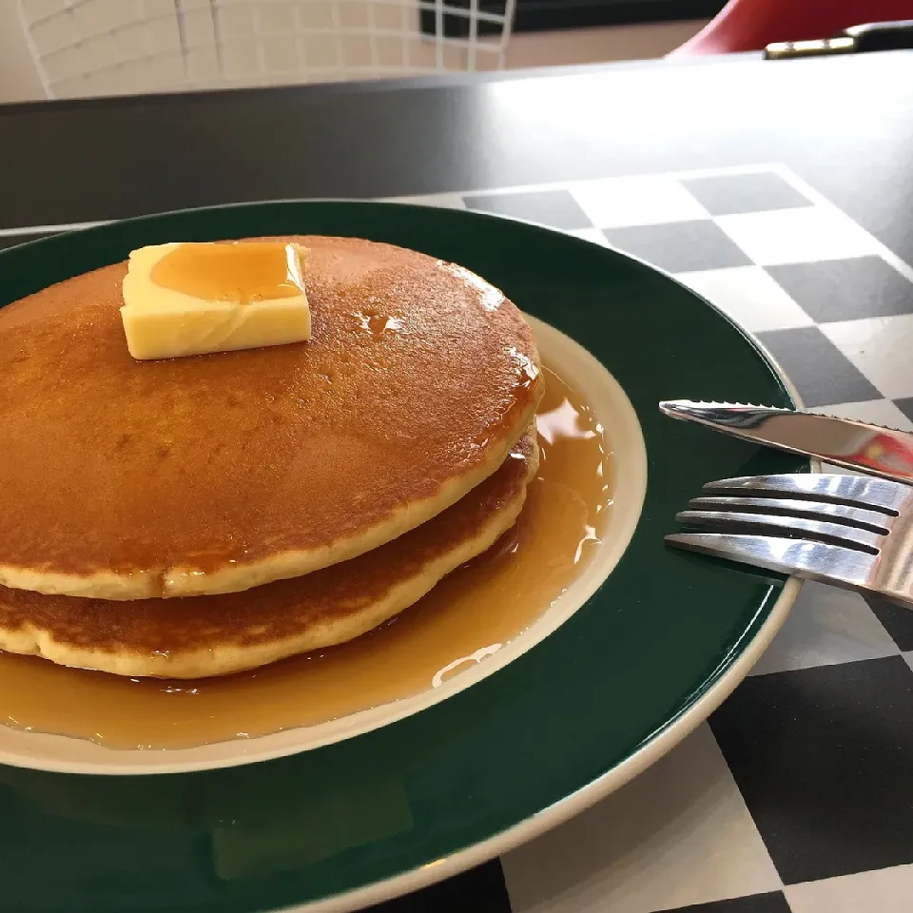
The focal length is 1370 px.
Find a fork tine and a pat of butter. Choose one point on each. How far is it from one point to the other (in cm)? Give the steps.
Fork tine: at (784, 555), depth ≈ 27.5 cm
Pat of butter: at (214, 298), depth ≈ 31.0 cm
Offset across the image ≈ 13.3 cm
Depth offset = 31.0 − 27.5 = 3.5 cm
Straight-line distance = √(offset across the image² + depth offset²) = √(13.3² + 3.5²) = 13.8 cm
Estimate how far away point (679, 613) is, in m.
0.269
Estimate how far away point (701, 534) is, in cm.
28.6
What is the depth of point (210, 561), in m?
0.269
